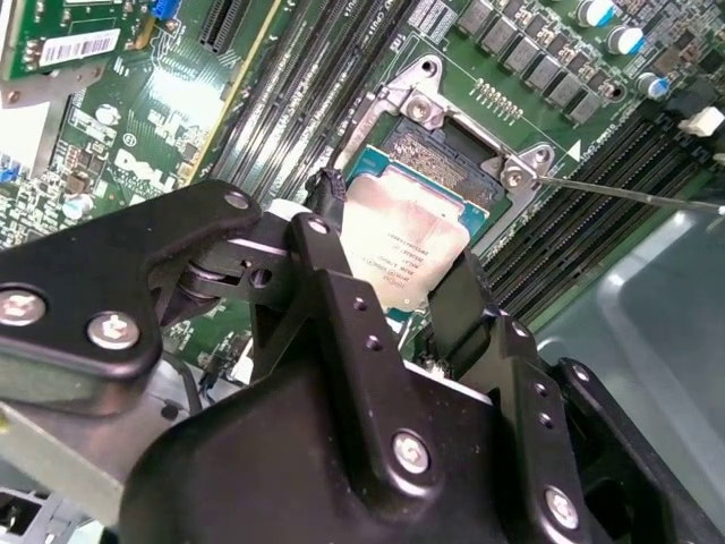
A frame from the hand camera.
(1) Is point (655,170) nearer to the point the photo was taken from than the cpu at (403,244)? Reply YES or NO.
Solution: NO
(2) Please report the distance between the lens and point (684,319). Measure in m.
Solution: 0.164 m
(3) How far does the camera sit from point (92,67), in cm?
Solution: 13.7 cm
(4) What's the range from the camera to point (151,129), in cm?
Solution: 17.7 cm
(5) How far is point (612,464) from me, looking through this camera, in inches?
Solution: 3.8 in
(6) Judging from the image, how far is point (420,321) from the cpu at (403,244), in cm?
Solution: 8.2 cm
